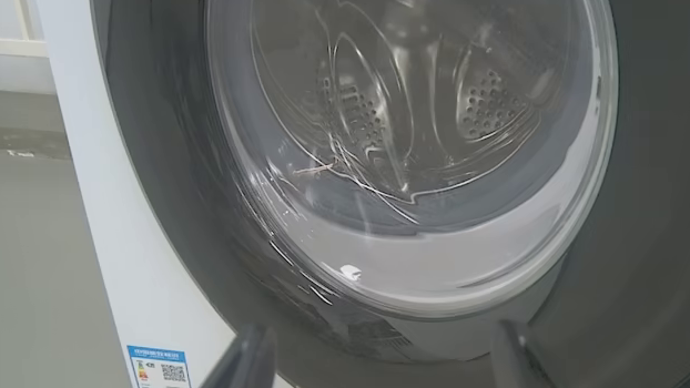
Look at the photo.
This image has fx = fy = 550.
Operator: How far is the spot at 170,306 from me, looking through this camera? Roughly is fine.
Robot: 54 cm.
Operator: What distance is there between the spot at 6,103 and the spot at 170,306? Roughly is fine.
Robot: 99 cm.
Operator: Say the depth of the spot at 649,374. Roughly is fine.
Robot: 23 cm.
